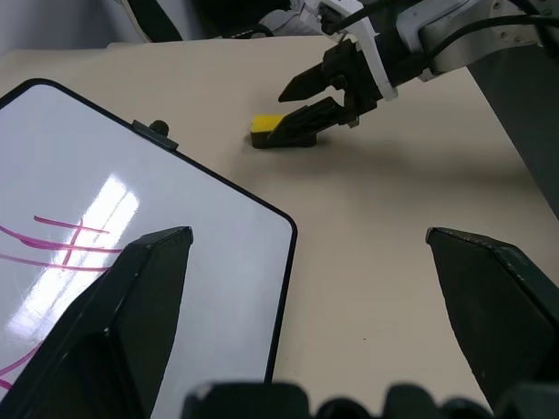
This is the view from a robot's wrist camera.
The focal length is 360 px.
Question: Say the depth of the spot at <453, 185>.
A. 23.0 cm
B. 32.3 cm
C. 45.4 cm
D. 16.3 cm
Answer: B. 32.3 cm

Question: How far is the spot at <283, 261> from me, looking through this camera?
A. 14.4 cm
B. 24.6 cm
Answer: B. 24.6 cm

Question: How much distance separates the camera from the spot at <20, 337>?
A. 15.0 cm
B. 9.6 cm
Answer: A. 15.0 cm

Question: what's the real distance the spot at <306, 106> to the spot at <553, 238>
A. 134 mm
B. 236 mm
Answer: B. 236 mm

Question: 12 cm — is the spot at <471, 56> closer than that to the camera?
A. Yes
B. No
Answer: B. No

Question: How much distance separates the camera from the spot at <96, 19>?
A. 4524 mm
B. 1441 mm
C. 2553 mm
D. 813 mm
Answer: D. 813 mm

